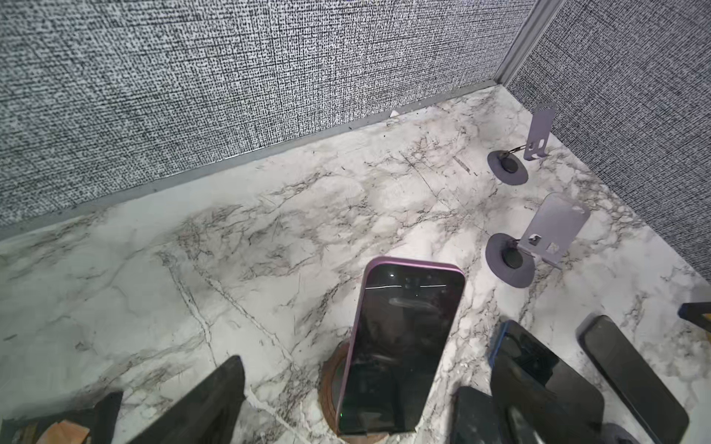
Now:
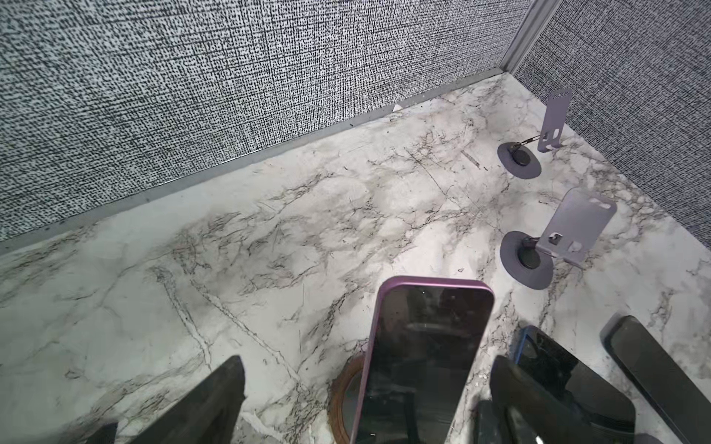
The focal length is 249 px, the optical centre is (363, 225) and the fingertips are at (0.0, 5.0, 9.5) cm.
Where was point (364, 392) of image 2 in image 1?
[348, 371]
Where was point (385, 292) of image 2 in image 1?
[368, 272]
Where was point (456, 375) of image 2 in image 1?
[431, 355]
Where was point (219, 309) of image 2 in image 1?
[220, 293]
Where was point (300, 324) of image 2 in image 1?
[295, 310]
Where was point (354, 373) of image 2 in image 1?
[344, 356]
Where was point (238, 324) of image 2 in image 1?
[237, 307]
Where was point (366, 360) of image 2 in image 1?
[351, 342]
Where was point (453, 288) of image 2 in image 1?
[427, 269]
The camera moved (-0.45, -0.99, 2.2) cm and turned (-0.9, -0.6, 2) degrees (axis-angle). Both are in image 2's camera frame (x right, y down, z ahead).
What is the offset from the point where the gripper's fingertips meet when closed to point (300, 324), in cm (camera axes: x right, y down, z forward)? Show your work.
In image 1: (295, 310)
Lens distortion: small
Without the rotation = (295, 310) rotated by (0.9, 0.6, -2) degrees = (301, 308)
Disparity in y = 308 - 324 = -16 px
Pixels from centre = 308 - 225 = 83 px
Depth = (focal length × move down - pixels from centre × move ahead) / disparity = (249 × (-0.99) - 83 × 2.2) / (-16) = (-246.51 - 182.6) / (-16) = -429.11 / (-16) = 26.8 cm
Right of the camera ≈ -6.8 cm
Down from the camera ≈ 10.0 cm
Offset = (right, down, depth) - fingertips = (-6.8, 10.0, 26.8) - (0.0, 5.0, 9.5) = (-6.8, 5.0, 17.3) cm
Between the fingers? no
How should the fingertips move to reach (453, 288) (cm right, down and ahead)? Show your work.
In image 1: (427, 269)
Lens distortion: small
Without the rotation = (427, 269) rotated by (0.9, 0.6, -2) degrees = (431, 263)
Disparity in y = 263 - 288 = -25 px
Pixels from centre = 263 - 225 = 38 px
Depth = (focal length × move down - pixels from centre × move ahead) / disparity = (249 × (-0.99) - 38 × 2.2) / (-25) = (-246.51 - 83.6) / (-25) = -330.11 / (-25) = 13.2 cm
Right of the camera ≈ 4.8 cm
Down from the camera ≈ 3.1 cm
Offset = (right, down, depth) - fingertips = (4.8, 3.1, 13.2) - (0.0, 5.0, 9.5) = (4.8, -1.9, 3.7) cm
Between the fingers? no
